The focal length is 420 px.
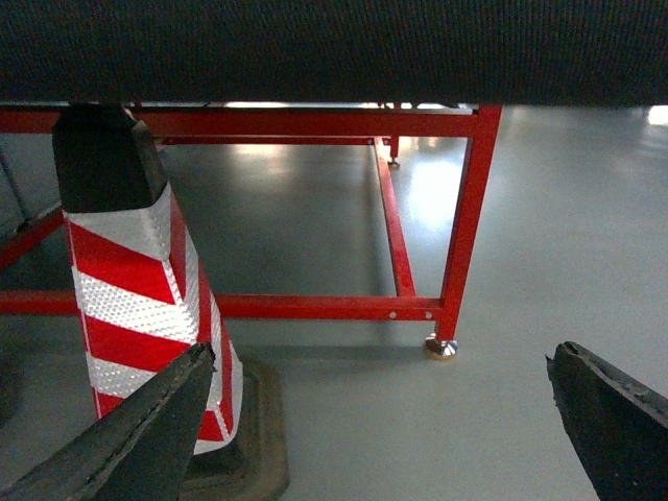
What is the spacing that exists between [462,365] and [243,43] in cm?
95.2

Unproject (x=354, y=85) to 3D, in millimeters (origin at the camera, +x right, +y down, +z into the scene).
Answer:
(4, -59, 142)

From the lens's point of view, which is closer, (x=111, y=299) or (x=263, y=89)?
(x=263, y=89)

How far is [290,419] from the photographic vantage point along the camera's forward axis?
0.852 metres

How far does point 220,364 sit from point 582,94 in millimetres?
659

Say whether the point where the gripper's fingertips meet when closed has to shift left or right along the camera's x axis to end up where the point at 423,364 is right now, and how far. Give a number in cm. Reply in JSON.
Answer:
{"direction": "right", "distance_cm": 17.9}

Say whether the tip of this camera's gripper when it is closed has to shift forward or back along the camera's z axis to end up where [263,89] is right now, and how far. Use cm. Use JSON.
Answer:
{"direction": "forward", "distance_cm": 4.4}

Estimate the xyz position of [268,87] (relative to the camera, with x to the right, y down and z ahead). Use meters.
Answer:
(-0.025, -0.059, 0.144)

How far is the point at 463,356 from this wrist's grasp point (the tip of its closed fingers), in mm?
961

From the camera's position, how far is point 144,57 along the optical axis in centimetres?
13.5

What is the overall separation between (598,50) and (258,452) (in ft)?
2.604

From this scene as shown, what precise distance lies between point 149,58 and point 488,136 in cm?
68.6

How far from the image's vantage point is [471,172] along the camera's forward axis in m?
0.764

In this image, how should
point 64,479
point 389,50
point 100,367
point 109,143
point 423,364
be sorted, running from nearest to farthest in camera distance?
point 64,479 < point 389,50 < point 109,143 < point 100,367 < point 423,364

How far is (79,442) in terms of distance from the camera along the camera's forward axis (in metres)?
0.069

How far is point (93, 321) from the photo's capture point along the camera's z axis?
551 mm

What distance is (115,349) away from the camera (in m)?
0.573

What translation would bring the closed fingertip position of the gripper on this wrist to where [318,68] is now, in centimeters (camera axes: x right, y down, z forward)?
(-1.7, -8.4, 3.4)

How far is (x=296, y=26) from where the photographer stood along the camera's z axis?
0.126 metres

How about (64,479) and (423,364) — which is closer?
(64,479)

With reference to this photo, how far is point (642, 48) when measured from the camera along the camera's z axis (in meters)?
0.127

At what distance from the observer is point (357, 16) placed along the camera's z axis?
0.404 feet

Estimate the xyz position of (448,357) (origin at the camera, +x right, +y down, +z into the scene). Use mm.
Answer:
(248, 232, 983)

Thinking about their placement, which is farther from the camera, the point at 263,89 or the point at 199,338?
the point at 199,338

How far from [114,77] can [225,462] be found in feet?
2.305

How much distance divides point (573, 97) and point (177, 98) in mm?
141

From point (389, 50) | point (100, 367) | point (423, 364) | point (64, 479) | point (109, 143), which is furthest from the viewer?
point (423, 364)
